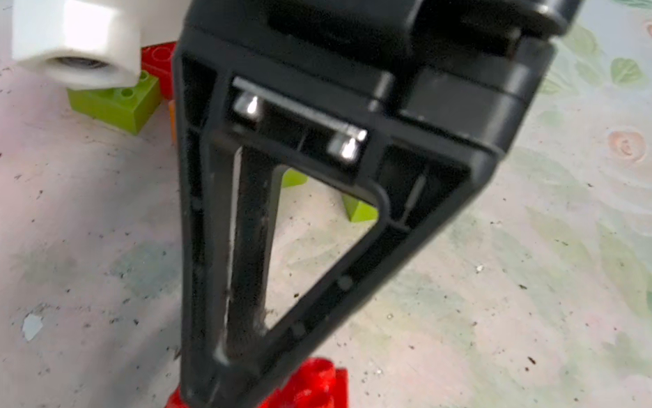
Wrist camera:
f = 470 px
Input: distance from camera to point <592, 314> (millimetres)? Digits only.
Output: 271
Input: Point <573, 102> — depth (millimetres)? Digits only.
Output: 365
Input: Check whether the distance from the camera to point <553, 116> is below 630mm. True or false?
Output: true
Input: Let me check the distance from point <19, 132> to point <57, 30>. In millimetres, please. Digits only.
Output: 182
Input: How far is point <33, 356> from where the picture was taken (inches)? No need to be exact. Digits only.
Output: 8
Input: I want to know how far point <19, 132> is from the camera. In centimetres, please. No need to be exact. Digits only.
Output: 25
